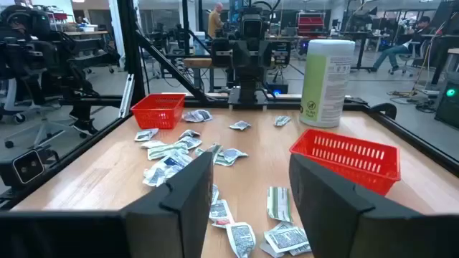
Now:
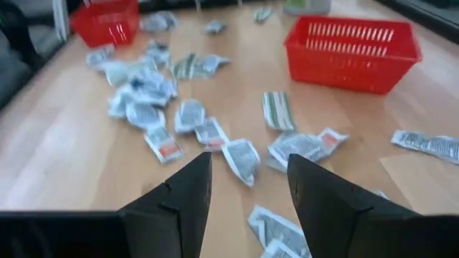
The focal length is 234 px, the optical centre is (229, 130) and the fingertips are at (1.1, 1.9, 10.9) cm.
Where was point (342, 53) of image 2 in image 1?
[341, 164]
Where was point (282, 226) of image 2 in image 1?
out of view
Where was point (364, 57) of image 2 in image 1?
[359, 171]
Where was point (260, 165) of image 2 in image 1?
[255, 247]
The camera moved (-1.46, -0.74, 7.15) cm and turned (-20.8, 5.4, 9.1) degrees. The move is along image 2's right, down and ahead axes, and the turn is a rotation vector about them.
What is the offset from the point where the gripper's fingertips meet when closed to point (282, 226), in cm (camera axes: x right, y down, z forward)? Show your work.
In image 1: out of view, so can't triangulate
Estimated depth ~ 17.2 cm
Right of the camera = (x - centre x) * depth / focal length = (282 - 229) * 17.2 / 234 = 3.9 cm
Down from the camera = (y - centre y) * depth / focal length = (226 - 130) * 17.2 / 234 = 7.1 cm
From the fingertips = (right, down, depth) - fingertips = (3.9, 7.1, 17.2) - (1.1, 1.9, 10.9) = (2.8, 5.2, 6.3) cm
Between the fingers? no
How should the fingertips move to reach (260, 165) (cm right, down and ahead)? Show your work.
In image 1: (255, 247)
Lens distortion: small
Corrected for the turn = (255, 247) rotated by (20.8, -5.4, -9.1) degrees = (241, 150)
Shift in x = 241 - 260 = -19 px
Pixels from centre = 241 - 229 = 12 px
Depth = (focal length * move right - pixels from centre * move ahead) / shift = (234 * (-1.46) - 12 * 7.15) / (-19) = (-341.64 - 85.8) / (-19) = -427.44 / (-19) = 22.5 cm
Right of the camera = (x - centre x) * depth / focal length = (260 - 229) * 22.5 / 234 = 3.0 cm
Down from the camera = (y - centre y) * depth / focal length = (165 - 130) * 22.5 / 234 = 3.4 cm
From the fingertips = (right, down, depth) - fingertips = (3.0, 3.4, 22.5) - (1.1, 1.9, 10.9) = (1.9, 1.5, 11.6) cm
Between the fingers? no
